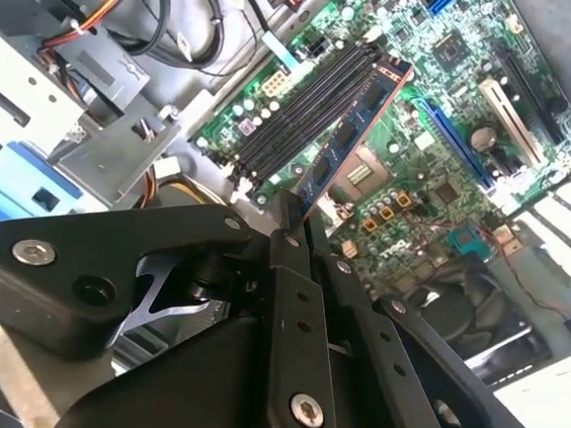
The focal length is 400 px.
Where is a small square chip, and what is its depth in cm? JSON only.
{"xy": [450, 51], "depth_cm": 29.6}
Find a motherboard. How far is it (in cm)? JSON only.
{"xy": [481, 132], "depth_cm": 32.0}
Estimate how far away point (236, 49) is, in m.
0.311
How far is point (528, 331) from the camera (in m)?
0.246
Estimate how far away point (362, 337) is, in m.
0.086
